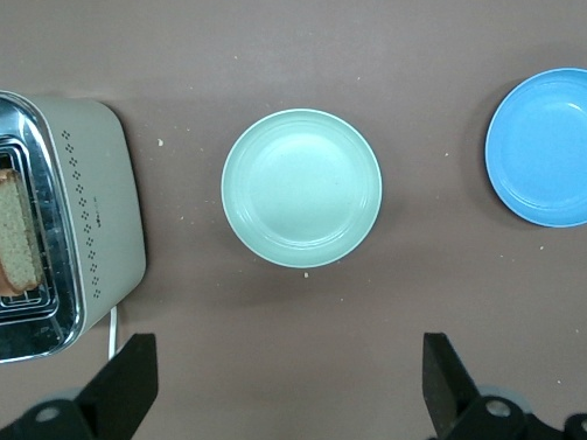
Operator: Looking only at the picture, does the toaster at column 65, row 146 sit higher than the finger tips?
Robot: yes
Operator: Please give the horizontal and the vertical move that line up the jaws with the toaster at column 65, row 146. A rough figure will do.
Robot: left 9 inches; up 2 inches
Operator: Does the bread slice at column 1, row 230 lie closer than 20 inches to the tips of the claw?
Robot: yes
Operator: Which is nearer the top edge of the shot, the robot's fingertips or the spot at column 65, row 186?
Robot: the spot at column 65, row 186
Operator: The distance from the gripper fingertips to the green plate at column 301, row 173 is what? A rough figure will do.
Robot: 16 inches
